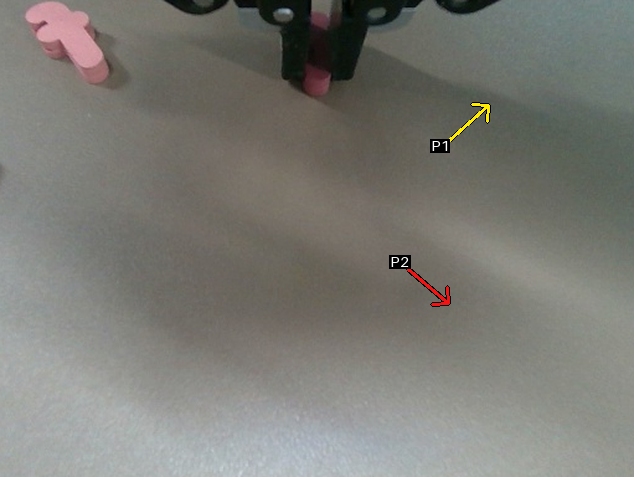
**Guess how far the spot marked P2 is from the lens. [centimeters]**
Approximately 13.5 cm.

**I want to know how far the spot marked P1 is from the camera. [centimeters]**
The spot marked P1 sits about 16.0 cm away.

